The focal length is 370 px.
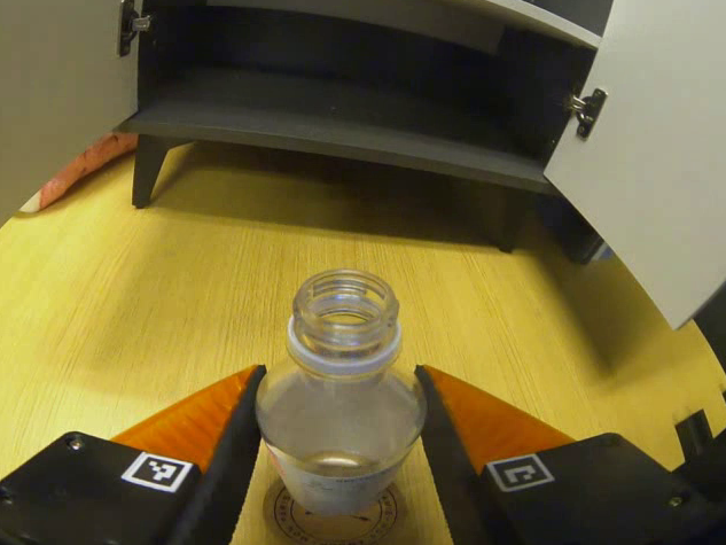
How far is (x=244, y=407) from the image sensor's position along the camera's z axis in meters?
0.117

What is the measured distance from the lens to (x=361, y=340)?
0.101 metres

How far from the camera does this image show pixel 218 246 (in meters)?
0.339

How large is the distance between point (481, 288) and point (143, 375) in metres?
0.324

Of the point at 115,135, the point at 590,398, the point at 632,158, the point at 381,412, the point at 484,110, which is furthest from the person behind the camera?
the point at 484,110

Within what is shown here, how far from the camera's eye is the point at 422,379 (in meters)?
0.145

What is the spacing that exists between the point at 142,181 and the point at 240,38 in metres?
0.296

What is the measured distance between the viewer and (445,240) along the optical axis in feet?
1.362

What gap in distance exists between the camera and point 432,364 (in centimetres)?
29.5

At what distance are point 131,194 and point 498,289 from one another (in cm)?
43.6

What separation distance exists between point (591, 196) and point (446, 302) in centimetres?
17.7

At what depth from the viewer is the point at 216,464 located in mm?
82

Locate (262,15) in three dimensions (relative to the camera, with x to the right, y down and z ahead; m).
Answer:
(-0.142, -0.413, 0.388)

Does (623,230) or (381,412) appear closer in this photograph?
(381,412)

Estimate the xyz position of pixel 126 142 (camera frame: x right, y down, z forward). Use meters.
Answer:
(-0.315, -0.185, 0.384)

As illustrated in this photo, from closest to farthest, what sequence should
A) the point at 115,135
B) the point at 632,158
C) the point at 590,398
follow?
the point at 632,158 < the point at 590,398 < the point at 115,135

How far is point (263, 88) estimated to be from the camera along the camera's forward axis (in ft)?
1.180

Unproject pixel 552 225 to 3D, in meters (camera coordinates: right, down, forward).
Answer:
(0.272, -0.067, 0.473)

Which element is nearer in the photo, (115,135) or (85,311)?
(85,311)

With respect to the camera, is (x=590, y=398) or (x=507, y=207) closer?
(x=590, y=398)

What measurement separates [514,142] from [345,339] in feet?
1.324

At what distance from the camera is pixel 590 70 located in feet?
0.846

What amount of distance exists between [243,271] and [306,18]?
0.415 metres
